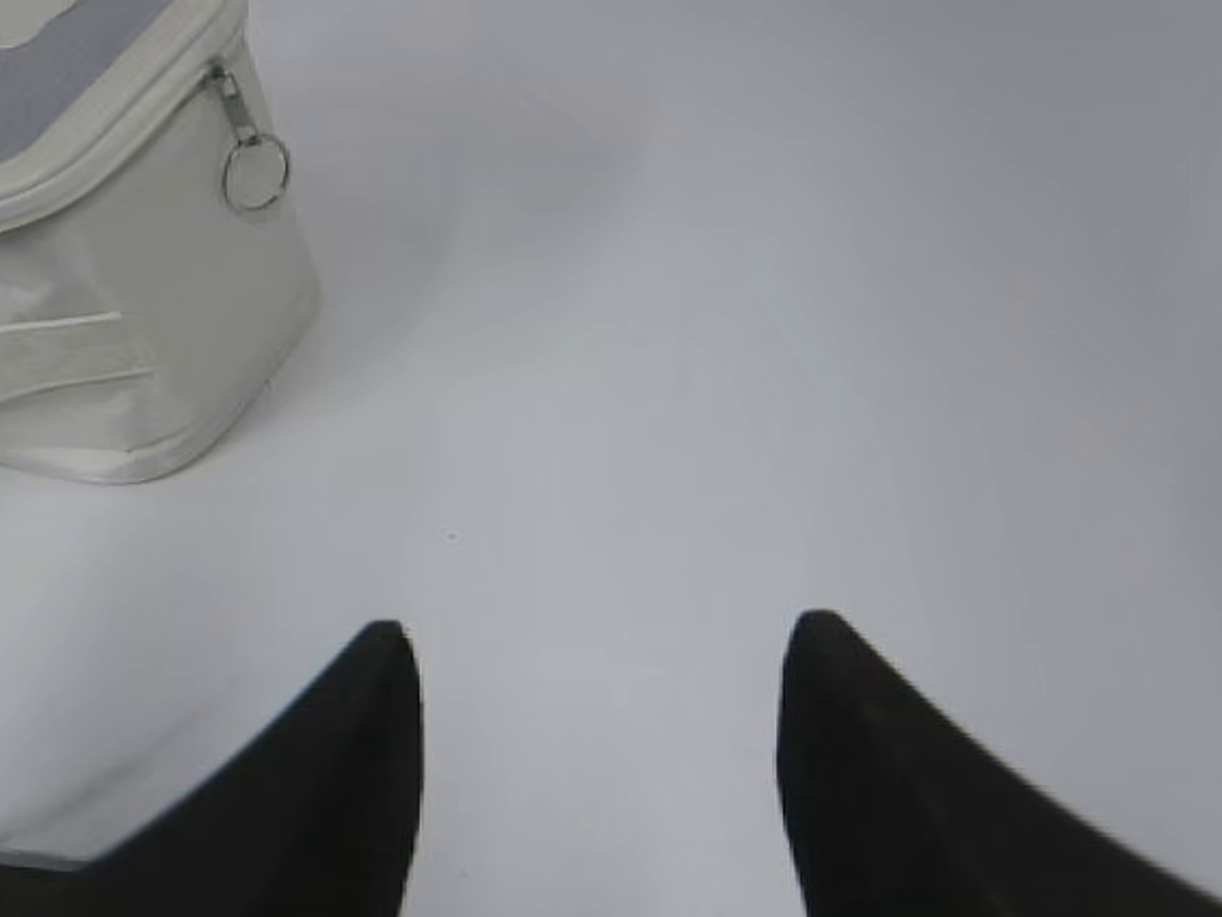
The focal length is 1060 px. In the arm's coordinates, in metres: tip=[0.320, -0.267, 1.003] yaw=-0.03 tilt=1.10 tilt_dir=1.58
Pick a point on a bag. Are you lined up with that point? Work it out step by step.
Bag: at (113, 347)
Spot straight below the gripper: below the image
Offset right in the image: about -0.166 m
Offset up in the image: about 0.201 m
Image right, in the arm's axes = (cos(yaw), sin(yaw)) = (cos(-0.03), sin(-0.03)) = (1.000, -0.030)
Image up, in the arm's axes = (-sin(yaw), cos(yaw)) = (0.030, 1.000)
Move = offset right * image right + offset up * image up = -0.166 * (1.000, -0.030) + 0.201 * (0.030, 1.000) = (-0.160, 0.206) m
Goal = tip + move = (0.320, -0.267) + (-0.160, 0.206) = (0.160, -0.061) m
Length of the move = sqrt((-0.160)^2 + 0.206^2) = 0.261 m
Lined up (within 0.02 m)? 0.261 >= 0.02, so no
